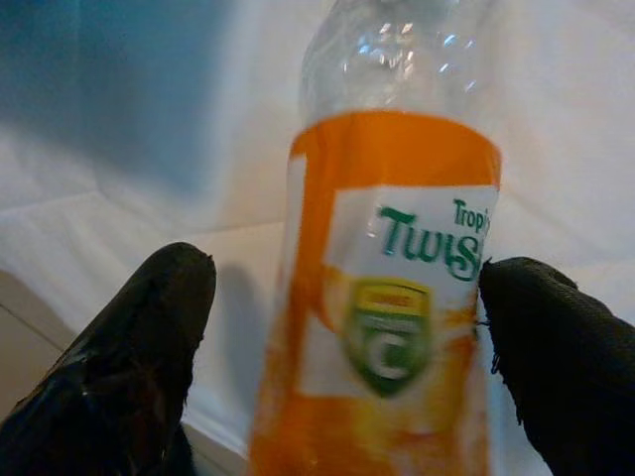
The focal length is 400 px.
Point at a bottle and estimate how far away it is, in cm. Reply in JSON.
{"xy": [373, 386], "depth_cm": 8.0}
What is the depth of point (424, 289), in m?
0.083
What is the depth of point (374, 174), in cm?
8.2
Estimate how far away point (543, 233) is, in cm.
11.5
